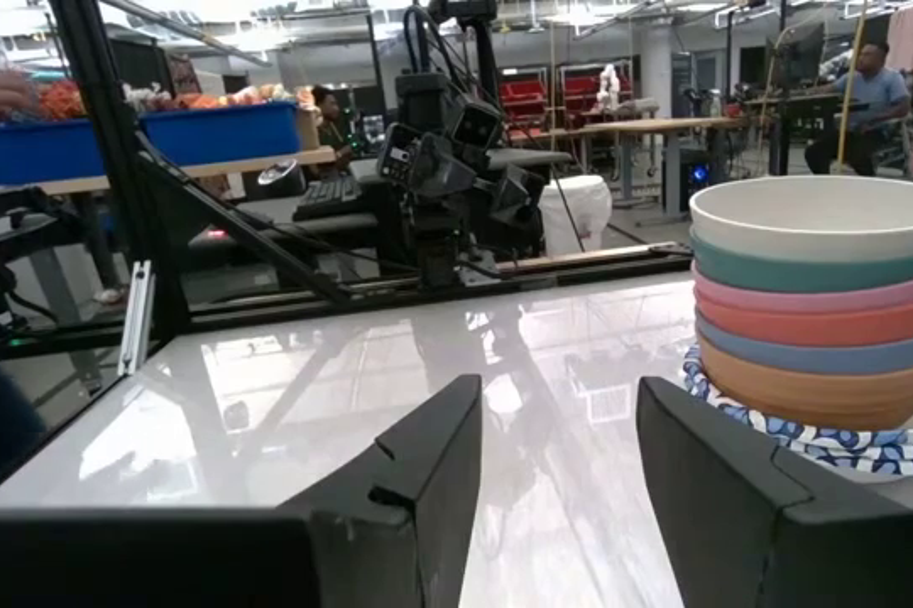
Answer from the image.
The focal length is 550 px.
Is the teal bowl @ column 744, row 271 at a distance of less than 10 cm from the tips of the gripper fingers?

No.

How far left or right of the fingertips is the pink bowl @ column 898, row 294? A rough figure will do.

Right 0.20 m.

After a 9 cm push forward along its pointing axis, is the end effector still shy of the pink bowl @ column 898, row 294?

Yes.

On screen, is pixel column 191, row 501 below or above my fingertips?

Below.

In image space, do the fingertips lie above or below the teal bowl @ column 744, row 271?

Below.

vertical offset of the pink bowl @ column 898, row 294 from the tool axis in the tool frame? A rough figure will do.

Down 0.04 m.

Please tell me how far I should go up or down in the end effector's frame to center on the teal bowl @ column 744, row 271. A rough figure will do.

Down 0.04 m.

